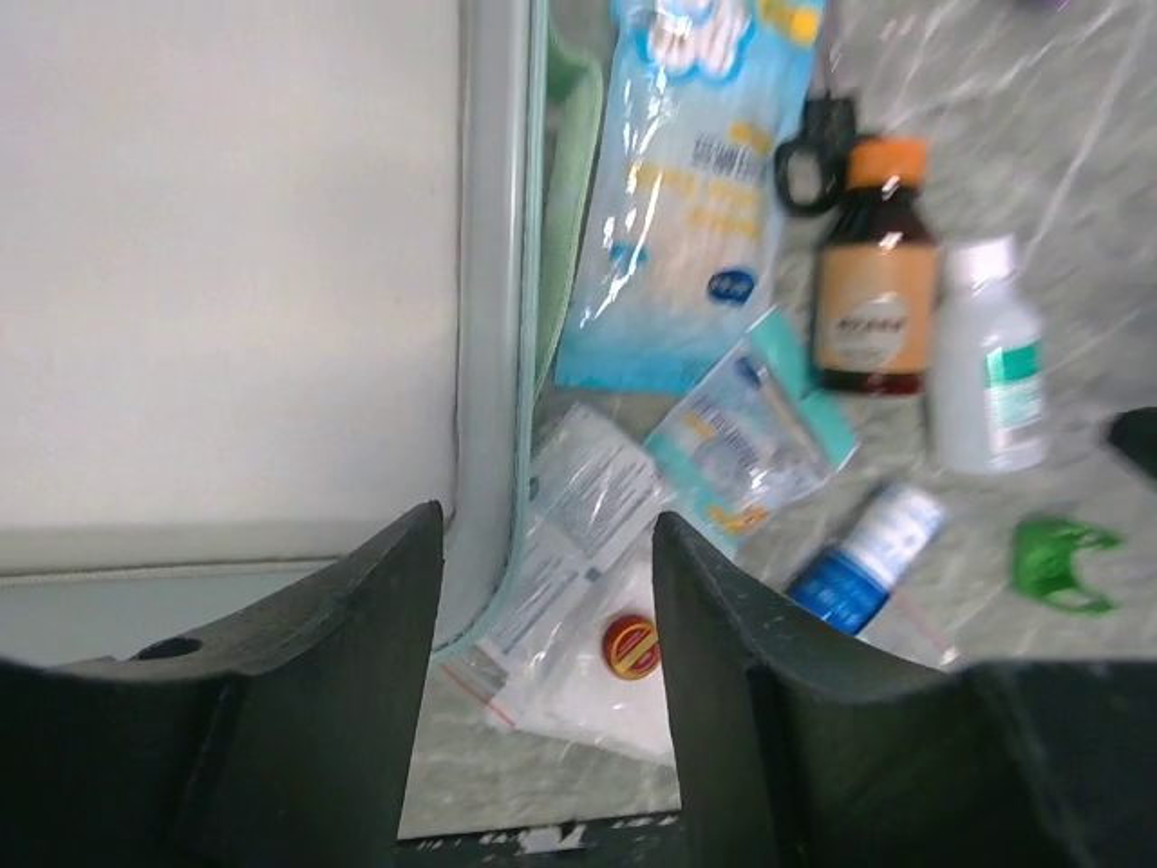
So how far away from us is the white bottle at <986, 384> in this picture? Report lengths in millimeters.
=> Approximately 297 mm.
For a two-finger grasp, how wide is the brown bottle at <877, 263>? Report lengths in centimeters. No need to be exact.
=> Approximately 4 cm.
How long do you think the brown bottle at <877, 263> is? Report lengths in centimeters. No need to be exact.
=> Approximately 10 cm.
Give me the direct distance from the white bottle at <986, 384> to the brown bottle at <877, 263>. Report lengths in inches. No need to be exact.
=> Approximately 3 in.
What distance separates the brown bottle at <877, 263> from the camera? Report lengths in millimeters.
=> Approximately 272 mm.
